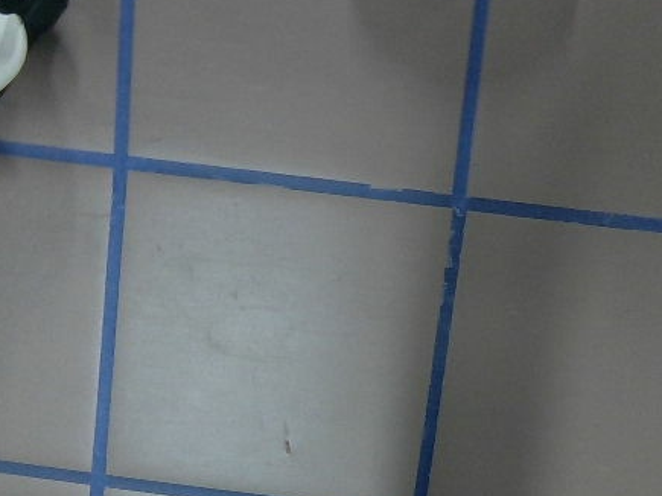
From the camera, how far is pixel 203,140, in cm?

50.0 cm

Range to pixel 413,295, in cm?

50.5 cm

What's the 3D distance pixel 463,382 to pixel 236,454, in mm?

176 mm

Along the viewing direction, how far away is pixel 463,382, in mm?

509 mm

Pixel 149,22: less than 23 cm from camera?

No

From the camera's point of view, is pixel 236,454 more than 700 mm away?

No

